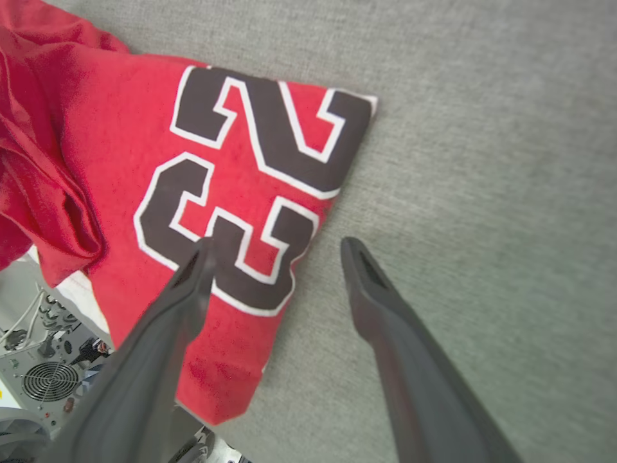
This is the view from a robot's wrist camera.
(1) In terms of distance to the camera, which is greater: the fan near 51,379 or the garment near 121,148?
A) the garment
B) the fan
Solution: B
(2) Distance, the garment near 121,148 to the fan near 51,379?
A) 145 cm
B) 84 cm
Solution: B
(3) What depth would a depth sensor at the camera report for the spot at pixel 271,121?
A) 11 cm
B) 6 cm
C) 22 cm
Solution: A
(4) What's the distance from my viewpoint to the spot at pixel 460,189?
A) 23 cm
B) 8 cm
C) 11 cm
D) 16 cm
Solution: C
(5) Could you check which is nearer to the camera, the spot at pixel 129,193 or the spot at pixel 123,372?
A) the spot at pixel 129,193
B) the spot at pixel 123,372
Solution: B
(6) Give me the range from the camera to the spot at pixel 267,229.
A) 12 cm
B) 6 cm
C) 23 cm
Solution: A
